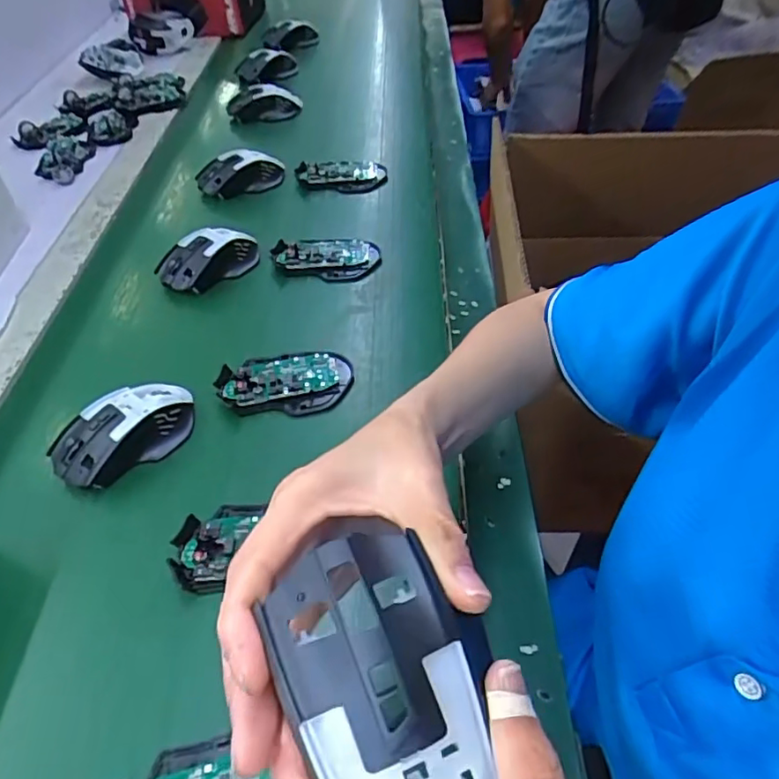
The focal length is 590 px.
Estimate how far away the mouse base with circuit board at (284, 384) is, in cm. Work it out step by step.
Endpoints: (216, 393), (354, 379)
True span ≈ 11.9 cm
Span in pixels = sqrt((354 - 216)^2 + (393 - 379)^2) = 139 px
Depth = focal length * true span / span in pixels = 590 * 11.9 / 139 = 50.5 cm
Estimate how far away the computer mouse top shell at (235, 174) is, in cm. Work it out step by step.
Endpoints: (196, 182), (284, 165)
True span ≈ 11.0 cm
Span in pixels = sqrt((284 - 196)^2 + (182 - 165)^2) = 90 px
Depth = focal length * true span / span in pixels = 590 * 11.0 / 90 = 72.1 cm
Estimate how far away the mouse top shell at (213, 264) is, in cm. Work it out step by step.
Endpoints: (159, 281), (256, 239)
True span ≈ 11.0 cm
Span in pixels = sqrt((256 - 159)^2 + (281 - 239)^2) = 106 px
Depth = focal length * true span / span in pixels = 590 * 11.0 / 106 = 61.2 cm
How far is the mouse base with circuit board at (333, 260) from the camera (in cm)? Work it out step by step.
Endpoints: (272, 261), (382, 260)
True span ≈ 11.5 cm
Span in pixels = sqrt((382 - 272)^2 + (261 - 260)^2) = 110 px
Depth = focal length * true span / span in pixels = 590 * 11.5 / 110 = 61.7 cm
